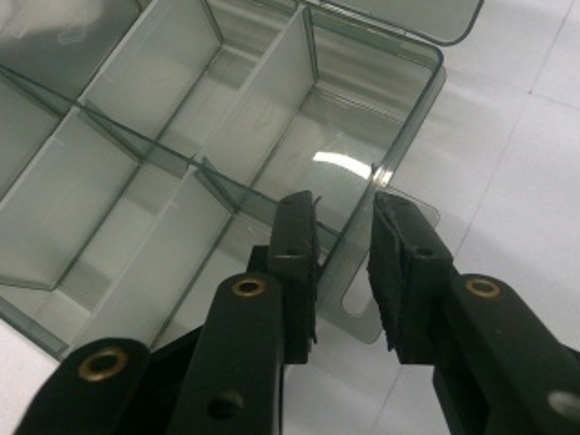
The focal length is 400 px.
real distance pixel (9, 142) to pixel (151, 229)	10 cm
depth of pixel (71, 77)	18 cm
pixel (372, 356) z distance from camera	13 cm
